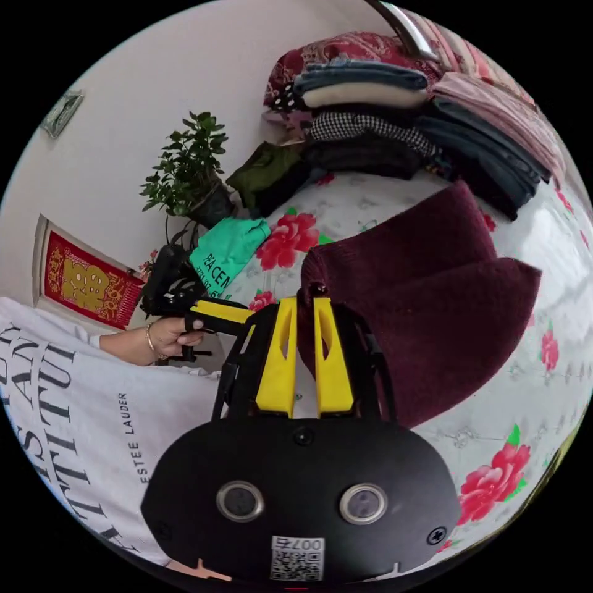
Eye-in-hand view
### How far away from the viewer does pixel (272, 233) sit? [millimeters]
~726 mm

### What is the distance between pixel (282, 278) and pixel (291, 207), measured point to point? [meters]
~0.388 m

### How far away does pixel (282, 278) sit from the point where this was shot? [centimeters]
~60.0 cm

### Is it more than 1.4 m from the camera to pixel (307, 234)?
no

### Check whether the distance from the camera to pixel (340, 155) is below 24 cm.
no

